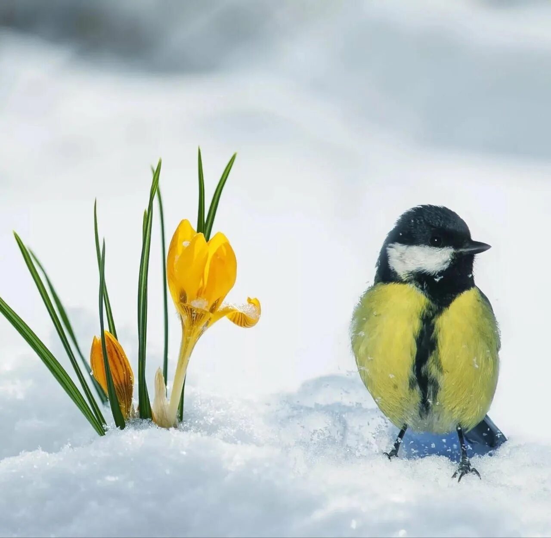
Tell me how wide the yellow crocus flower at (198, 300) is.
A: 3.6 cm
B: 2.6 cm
A: 3.6 cm

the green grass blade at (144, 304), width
0.4 cm

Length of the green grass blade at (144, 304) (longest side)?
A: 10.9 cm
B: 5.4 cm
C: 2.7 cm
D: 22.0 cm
A: 10.9 cm

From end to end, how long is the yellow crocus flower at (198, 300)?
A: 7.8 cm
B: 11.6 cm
A: 7.8 cm

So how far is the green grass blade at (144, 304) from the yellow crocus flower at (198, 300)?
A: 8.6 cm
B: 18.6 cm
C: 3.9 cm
C: 3.9 cm

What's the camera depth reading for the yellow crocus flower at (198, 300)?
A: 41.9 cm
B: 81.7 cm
A: 41.9 cm

